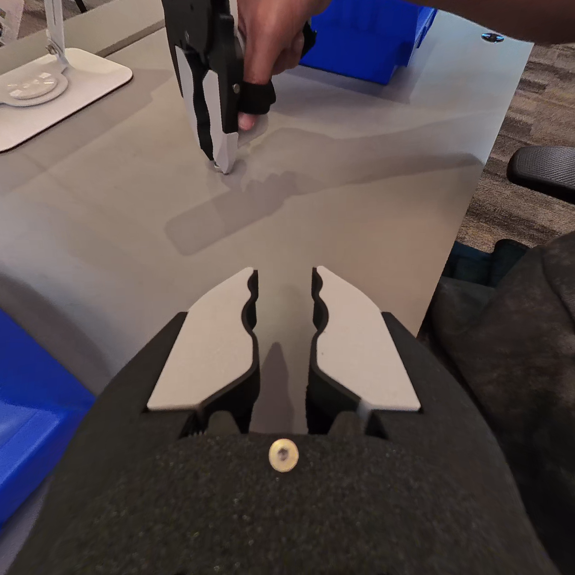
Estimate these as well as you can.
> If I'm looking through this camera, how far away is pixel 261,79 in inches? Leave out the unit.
7.7
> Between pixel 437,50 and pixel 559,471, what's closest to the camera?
pixel 559,471
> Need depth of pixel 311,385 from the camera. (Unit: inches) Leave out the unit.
3.1
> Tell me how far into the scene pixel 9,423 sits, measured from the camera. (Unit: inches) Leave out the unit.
6.4
